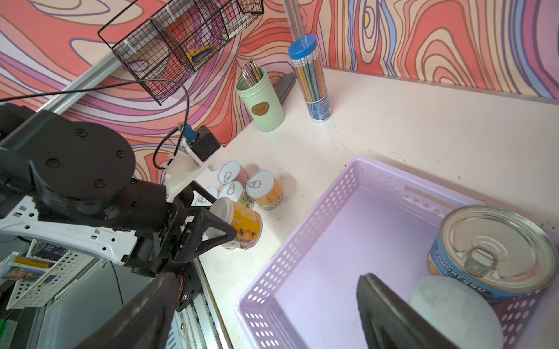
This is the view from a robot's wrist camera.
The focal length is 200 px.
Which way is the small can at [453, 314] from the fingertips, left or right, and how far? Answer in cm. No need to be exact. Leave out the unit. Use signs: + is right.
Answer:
20
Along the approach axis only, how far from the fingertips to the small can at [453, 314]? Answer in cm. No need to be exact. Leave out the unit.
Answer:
7
